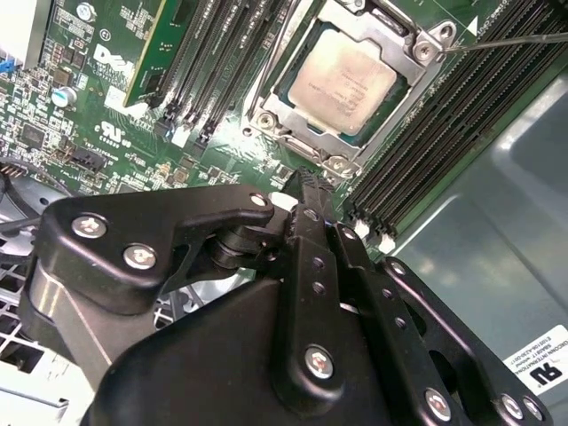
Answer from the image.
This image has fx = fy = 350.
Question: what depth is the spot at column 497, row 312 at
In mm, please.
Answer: The camera is 150 mm from the spot at column 497, row 312.

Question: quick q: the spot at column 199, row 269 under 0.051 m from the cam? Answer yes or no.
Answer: No.

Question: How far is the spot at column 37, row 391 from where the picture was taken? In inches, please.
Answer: The spot at column 37, row 391 sits about 7.6 in away.

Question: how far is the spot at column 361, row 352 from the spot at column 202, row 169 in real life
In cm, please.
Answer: About 15.4 cm apart.

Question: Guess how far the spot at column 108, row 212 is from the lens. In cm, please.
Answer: The spot at column 108, row 212 sits about 7.5 cm away.

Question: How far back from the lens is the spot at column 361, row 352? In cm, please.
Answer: Looks like 7.9 cm.

